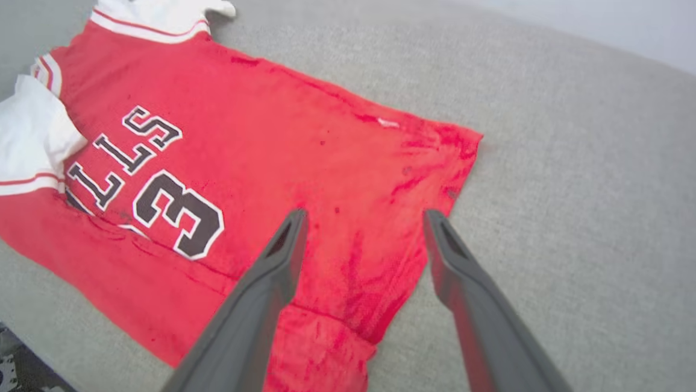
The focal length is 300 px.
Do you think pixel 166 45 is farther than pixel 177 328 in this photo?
Yes

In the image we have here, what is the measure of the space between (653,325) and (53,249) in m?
0.43

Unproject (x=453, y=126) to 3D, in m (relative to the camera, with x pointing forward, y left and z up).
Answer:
(0.234, -0.084, 0.056)

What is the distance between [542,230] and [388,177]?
118 millimetres

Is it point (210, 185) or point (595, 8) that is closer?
point (210, 185)

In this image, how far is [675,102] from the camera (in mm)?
255

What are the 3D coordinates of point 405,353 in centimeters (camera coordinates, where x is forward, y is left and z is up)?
(18.5, -3.7, -10.1)

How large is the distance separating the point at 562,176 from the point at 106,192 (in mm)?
368

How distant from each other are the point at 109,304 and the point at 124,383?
0.06 metres

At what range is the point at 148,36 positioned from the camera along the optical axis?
0.32 m

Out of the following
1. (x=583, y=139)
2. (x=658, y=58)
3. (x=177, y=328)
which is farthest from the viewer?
(x=658, y=58)

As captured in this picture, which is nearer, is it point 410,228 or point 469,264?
point 469,264

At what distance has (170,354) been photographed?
0.631 feet

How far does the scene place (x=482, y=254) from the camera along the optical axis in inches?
7.97

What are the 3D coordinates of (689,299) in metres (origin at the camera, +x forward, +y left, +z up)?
(0.181, -0.236, -0.072)

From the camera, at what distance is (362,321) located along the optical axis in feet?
0.62

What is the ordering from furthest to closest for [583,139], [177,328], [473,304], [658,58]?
1. [658,58]
2. [583,139]
3. [177,328]
4. [473,304]

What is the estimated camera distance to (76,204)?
0.25 meters

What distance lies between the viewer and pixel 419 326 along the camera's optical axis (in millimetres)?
190

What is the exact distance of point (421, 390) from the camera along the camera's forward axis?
0.18 meters

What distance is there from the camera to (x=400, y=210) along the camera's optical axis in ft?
0.71

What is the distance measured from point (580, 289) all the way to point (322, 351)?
0.18 metres

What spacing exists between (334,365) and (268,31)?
0.32m
